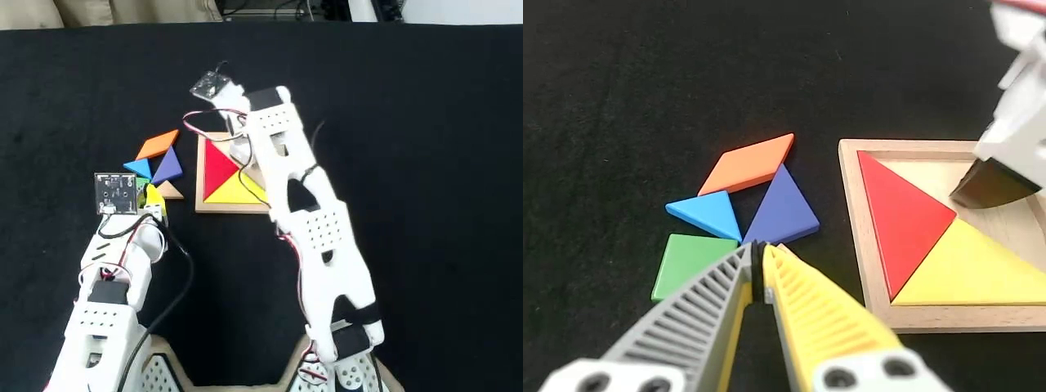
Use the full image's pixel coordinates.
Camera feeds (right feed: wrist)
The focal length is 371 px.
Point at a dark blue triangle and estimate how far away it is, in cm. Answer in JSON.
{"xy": [783, 208], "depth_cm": 19.7}
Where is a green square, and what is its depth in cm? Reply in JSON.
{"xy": [687, 261], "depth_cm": 17.5}
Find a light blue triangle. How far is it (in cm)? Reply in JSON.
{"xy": [707, 214], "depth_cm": 19.1}
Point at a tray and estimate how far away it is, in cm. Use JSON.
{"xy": [863, 221], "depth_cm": 19.6}
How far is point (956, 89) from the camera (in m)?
0.277
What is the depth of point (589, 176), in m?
0.209
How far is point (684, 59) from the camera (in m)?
0.275
